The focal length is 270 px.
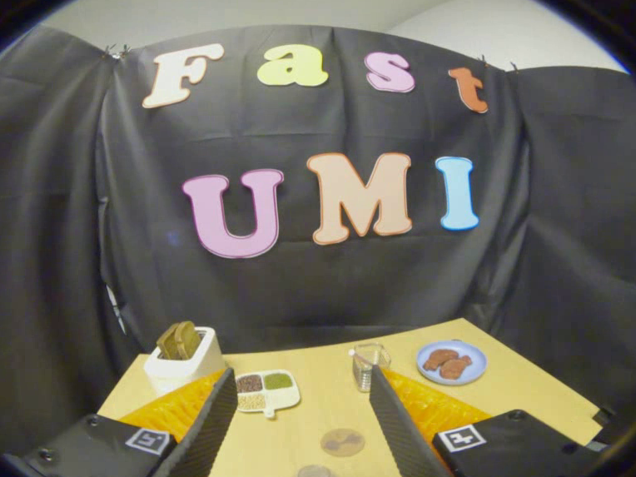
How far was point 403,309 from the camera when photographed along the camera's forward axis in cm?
86.4

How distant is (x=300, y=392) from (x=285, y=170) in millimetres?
657

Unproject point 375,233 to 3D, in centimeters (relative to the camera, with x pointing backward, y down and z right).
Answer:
(-81.6, -2.0, 17.3)

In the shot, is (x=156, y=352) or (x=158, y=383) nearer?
(x=158, y=383)

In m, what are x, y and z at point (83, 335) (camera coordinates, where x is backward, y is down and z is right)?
(-0.553, 0.314, -0.726)

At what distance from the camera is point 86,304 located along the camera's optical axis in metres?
0.59

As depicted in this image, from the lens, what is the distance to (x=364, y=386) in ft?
1.63

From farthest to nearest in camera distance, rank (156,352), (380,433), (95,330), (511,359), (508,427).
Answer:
(95,330) > (511,359) > (156,352) > (380,433) > (508,427)

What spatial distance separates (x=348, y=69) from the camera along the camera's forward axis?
2.427 feet

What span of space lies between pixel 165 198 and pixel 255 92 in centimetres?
45.9

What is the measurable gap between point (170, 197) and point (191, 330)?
464 mm

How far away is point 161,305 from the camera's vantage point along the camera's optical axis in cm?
74.2

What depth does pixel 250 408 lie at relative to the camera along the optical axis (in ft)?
1.41

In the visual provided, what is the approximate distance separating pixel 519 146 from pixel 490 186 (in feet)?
1.02

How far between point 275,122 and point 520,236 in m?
1.04

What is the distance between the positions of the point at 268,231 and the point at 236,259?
13.1 cm

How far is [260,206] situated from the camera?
0.76 meters

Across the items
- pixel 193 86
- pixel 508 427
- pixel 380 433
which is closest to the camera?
pixel 508 427

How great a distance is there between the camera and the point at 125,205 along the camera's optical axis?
0.69 m

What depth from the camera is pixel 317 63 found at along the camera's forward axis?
0.72 metres

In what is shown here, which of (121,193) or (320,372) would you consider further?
(121,193)

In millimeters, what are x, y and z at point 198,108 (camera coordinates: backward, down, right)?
(-696, -472, -359)

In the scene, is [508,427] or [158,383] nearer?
[508,427]
